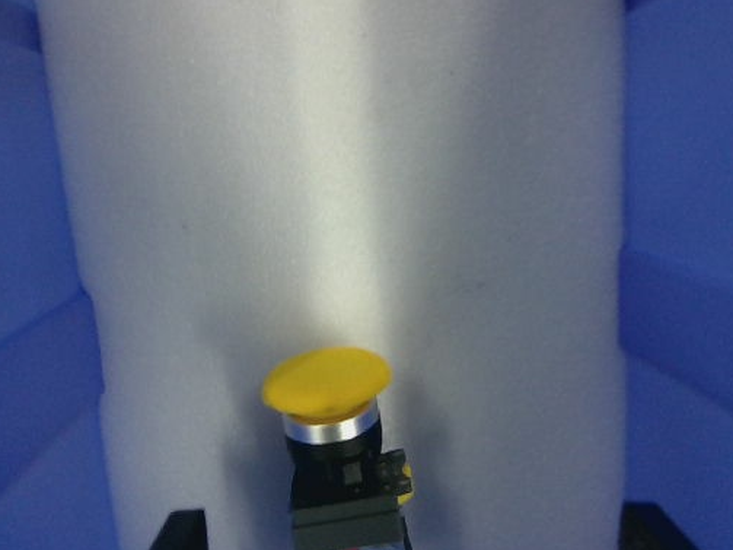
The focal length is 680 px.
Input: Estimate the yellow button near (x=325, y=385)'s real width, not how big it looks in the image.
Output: Best guess: 36 mm.
